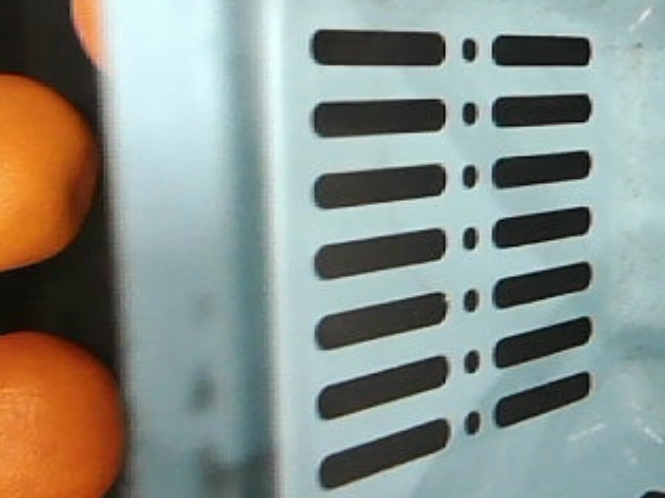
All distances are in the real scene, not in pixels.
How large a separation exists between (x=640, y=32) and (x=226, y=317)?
251 mm

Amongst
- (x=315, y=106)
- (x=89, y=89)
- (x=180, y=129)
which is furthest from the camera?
(x=89, y=89)

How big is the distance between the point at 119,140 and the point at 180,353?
0.055ft

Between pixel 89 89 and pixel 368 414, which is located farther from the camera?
pixel 89 89

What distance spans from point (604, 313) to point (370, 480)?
0.102 meters

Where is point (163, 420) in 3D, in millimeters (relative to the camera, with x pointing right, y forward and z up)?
(-12, 79, -13)

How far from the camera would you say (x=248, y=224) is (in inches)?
3.05

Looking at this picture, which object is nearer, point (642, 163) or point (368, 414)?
point (368, 414)

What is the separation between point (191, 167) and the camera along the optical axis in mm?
76

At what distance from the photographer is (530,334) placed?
0.292 meters

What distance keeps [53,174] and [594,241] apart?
0.817 ft

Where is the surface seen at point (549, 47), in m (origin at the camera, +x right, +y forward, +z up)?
(0.060, 0.281, 0.055)

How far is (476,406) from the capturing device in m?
0.276

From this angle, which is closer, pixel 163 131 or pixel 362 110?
pixel 163 131

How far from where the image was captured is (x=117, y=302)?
1.688 feet

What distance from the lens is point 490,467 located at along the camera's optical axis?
28.1 centimetres

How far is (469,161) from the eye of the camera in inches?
10.35

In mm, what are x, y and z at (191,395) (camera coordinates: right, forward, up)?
(-10, 78, -11)

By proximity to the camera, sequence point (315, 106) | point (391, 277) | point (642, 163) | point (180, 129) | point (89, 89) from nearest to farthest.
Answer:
point (180, 129) → point (315, 106) → point (391, 277) → point (642, 163) → point (89, 89)

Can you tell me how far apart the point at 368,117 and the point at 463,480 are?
0.101m

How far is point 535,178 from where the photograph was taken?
28.5cm

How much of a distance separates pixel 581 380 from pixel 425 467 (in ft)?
0.233

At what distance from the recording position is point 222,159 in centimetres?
7.6
